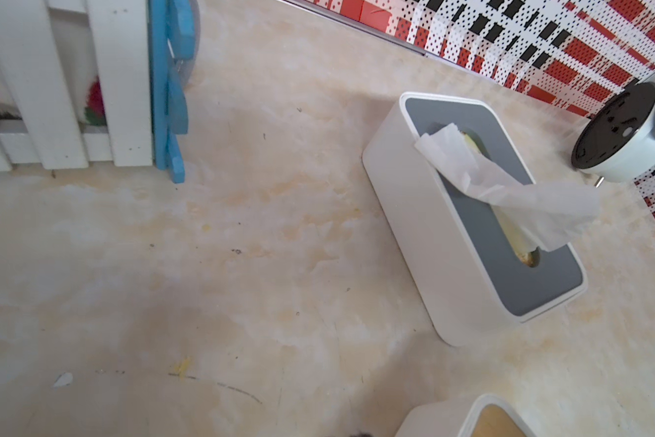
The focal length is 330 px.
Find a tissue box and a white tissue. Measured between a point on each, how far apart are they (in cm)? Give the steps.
Tissue box: at (482, 292), depth: about 21.6 cm
White tissue: at (551, 210), depth: about 20.0 cm
Offset in the image plane: about 5.9 cm
Depth offset = 21.6 - 20.0 = 1.6 cm
Total distance = sqrt(offset in the image plane^2 + depth offset^2) = sqrt(5.9^2 + 1.6^2) = 6.1 cm
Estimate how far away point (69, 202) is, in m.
0.17
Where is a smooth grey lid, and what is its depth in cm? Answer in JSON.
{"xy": [528, 286], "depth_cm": 23.1}
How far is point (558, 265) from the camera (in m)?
0.26
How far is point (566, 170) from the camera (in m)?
0.48
